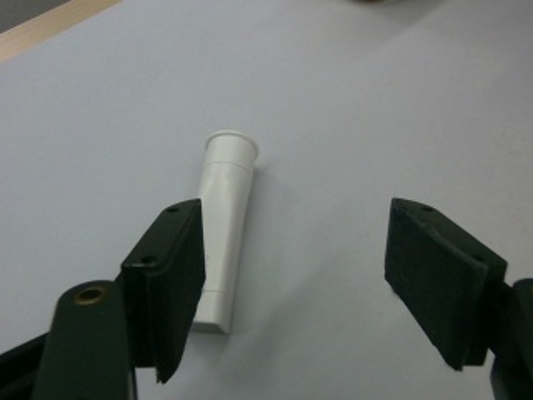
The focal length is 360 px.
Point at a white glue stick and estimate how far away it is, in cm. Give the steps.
Location: (232, 149)
Edge pixels: (205, 331), (234, 133)
Apparent span = √((234 − 205)² + (331 − 133)²) = 200 px
True span ≈ 8.9 cm
Distance from the camera = focal length × true span ÷ apparent span = 360 × 8.9 ÷ 200 = 16.0 cm
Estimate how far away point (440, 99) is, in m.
0.21
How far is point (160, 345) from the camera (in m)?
0.07
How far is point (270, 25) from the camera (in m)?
0.27
